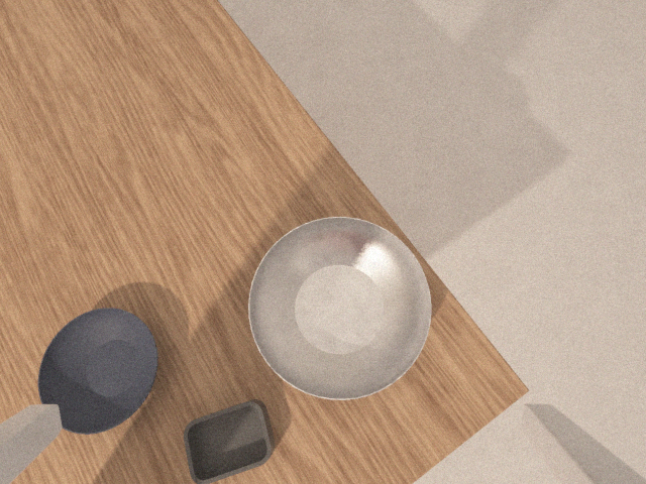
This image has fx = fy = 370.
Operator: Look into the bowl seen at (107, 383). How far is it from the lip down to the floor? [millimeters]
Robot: 25
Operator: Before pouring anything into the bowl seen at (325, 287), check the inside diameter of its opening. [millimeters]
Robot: 165
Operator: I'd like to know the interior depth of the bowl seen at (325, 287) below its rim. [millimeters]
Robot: 43
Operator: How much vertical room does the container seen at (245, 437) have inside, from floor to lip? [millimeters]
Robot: 19
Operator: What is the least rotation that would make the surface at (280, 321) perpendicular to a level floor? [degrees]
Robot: 60
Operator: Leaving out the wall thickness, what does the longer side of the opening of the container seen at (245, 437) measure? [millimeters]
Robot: 66
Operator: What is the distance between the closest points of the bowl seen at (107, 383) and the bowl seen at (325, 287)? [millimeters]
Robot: 95
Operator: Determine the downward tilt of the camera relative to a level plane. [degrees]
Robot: 72
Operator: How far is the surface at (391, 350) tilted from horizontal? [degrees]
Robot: 34
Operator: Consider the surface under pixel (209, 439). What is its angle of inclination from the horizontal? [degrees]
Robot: 0
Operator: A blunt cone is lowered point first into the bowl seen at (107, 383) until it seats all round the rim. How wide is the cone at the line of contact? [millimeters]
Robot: 110
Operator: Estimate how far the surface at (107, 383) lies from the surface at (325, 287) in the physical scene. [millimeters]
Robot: 235
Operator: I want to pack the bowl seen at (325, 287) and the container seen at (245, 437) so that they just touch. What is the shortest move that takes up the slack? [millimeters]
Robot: 36
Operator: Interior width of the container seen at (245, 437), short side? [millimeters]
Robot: 46
